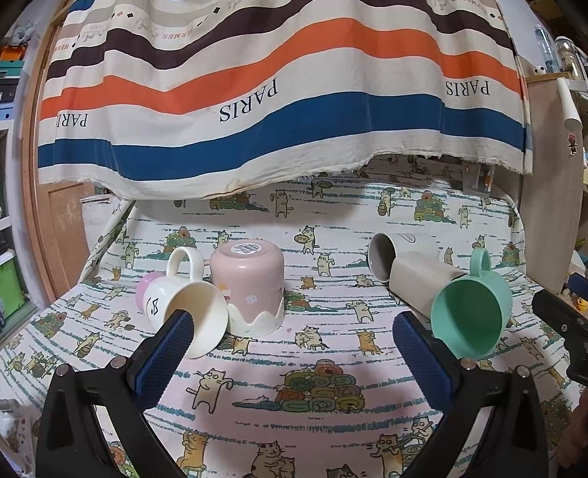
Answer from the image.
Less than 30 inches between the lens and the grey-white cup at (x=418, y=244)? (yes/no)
Yes

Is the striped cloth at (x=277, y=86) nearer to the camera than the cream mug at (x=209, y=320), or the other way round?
The cream mug

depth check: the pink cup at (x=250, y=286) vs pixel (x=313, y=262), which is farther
Pixel (x=313, y=262)

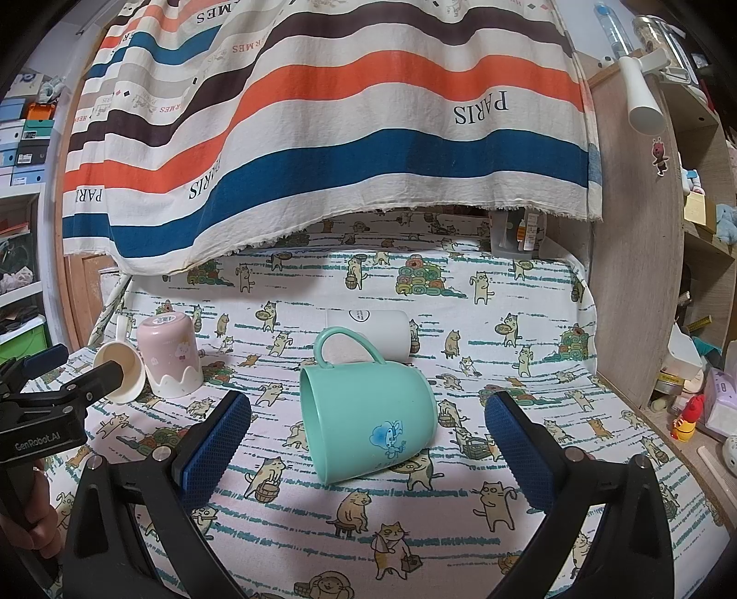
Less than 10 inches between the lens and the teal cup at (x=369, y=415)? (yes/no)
Yes

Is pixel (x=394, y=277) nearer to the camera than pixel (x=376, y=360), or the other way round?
Pixel (x=376, y=360)

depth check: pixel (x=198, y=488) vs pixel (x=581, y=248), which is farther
Pixel (x=581, y=248)

